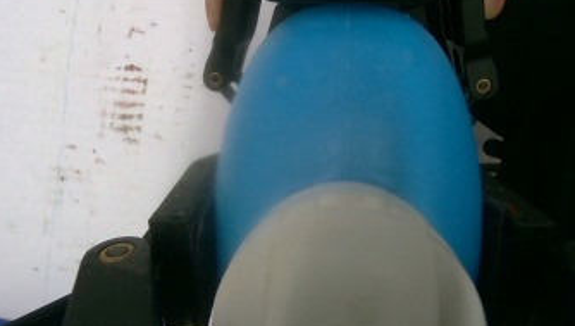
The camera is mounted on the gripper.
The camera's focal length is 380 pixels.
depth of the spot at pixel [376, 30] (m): 0.071
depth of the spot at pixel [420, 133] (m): 0.066
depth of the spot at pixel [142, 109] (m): 0.345
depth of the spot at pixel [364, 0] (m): 0.076
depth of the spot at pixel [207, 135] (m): 0.342
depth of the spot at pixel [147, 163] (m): 0.349
